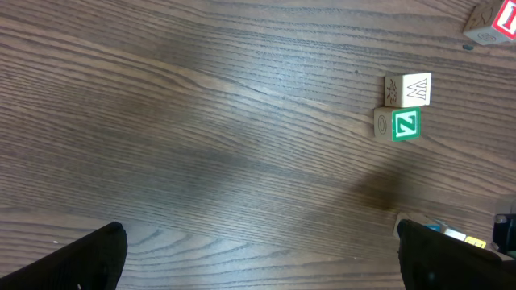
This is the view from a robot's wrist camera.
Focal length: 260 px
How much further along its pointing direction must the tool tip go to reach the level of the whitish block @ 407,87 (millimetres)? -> About 170 millimetres, forward only.
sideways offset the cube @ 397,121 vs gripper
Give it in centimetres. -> Approximately 13.1 centimetres to the right.
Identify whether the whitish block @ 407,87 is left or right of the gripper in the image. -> right
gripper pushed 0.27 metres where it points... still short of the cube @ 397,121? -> No
